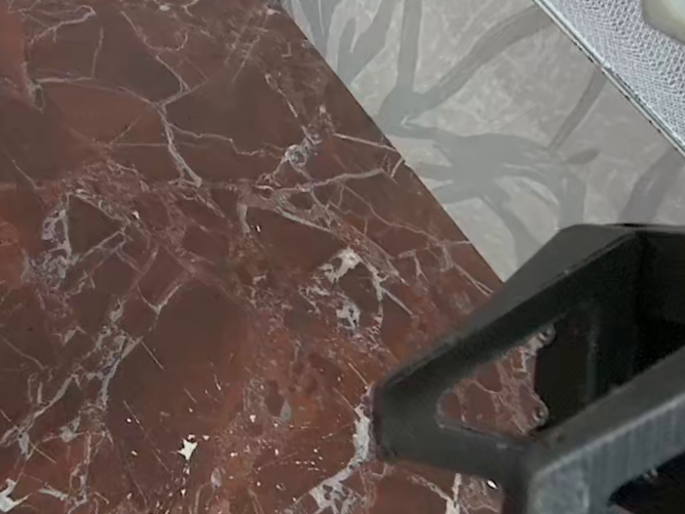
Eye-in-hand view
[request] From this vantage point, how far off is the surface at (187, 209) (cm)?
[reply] Roughly 48.5 cm.
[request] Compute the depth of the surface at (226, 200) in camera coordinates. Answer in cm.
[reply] The surface at (226, 200) sits about 51.6 cm away.
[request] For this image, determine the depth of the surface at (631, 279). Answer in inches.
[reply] Its depth is about 6.7 in.
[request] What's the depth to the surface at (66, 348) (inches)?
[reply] That's 14.2 in.
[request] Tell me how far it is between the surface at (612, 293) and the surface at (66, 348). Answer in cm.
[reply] Roughly 29.7 cm.
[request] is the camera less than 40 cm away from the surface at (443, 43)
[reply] nope
